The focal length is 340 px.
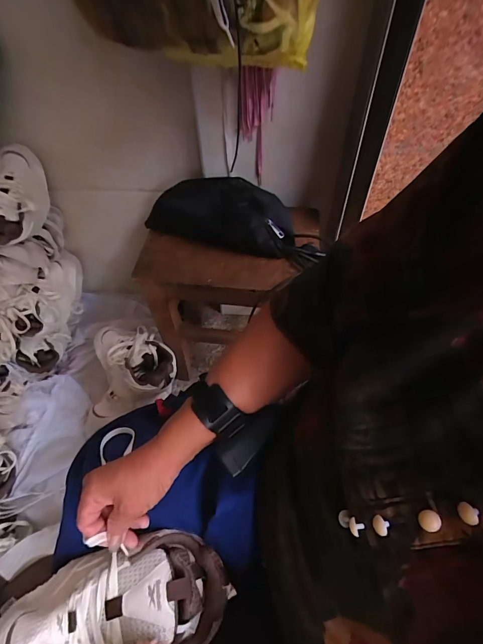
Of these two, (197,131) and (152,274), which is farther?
(197,131)

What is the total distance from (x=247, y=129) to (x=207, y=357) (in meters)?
0.608

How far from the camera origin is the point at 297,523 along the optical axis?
0.294 m

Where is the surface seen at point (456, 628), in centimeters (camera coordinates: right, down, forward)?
(10.7, 15.3, 17.0)

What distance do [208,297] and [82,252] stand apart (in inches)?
24.03

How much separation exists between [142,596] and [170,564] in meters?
0.035

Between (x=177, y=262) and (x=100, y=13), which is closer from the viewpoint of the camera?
(x=100, y=13)

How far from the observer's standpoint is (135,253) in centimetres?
107.8

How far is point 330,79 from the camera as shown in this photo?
54.3 cm

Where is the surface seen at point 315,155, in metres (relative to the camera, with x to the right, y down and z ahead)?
(0.147, -0.329, 0.677)

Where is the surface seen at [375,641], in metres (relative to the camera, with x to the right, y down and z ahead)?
(0.090, 0.213, 0.228)

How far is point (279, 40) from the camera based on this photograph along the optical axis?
1.258ft

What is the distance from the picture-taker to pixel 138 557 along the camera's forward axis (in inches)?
13.38

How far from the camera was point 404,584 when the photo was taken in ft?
0.629

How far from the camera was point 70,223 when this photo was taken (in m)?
0.918

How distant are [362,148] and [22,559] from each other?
37.92 inches

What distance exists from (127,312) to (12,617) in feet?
2.493

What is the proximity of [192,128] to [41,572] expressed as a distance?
951mm

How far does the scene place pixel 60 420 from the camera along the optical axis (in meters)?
0.837

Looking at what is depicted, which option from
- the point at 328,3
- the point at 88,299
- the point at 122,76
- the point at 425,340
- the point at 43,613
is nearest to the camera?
the point at 425,340

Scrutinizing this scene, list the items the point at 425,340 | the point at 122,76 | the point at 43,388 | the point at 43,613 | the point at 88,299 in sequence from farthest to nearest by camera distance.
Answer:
the point at 88,299 → the point at 43,388 → the point at 122,76 → the point at 43,613 → the point at 425,340

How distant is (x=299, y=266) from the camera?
1.965 feet

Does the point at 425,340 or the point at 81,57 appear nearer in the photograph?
the point at 425,340
